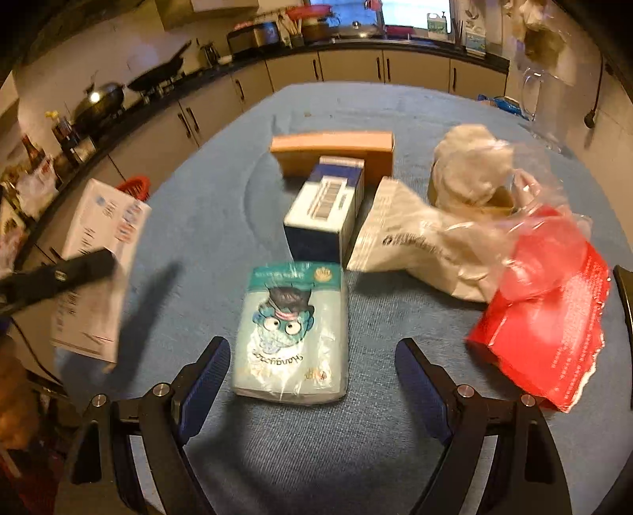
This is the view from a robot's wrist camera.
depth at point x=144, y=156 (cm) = 66
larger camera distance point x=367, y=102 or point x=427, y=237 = point x=367, y=102
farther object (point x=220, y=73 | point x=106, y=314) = point x=220, y=73
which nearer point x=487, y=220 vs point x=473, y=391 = point x=473, y=391
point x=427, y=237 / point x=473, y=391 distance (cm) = 7
